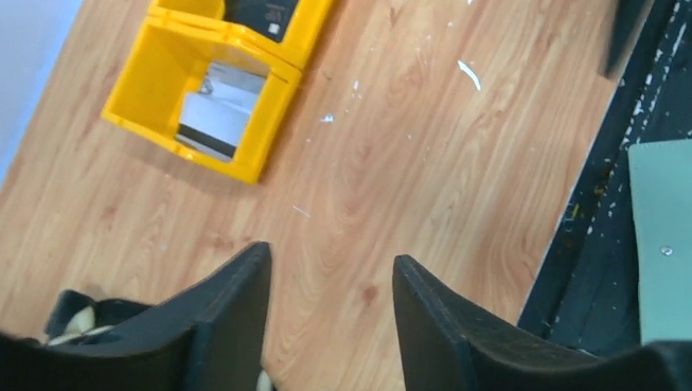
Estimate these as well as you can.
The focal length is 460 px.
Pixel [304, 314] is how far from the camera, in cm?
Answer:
It's 41.5 cm away.
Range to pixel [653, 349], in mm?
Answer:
It's about 39 mm away.
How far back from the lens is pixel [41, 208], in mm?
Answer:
Roughly 598 mm.
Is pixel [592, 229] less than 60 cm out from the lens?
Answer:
Yes.
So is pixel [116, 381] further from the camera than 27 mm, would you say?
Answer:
Yes.
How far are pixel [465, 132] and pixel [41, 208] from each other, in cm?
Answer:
~55.7 cm
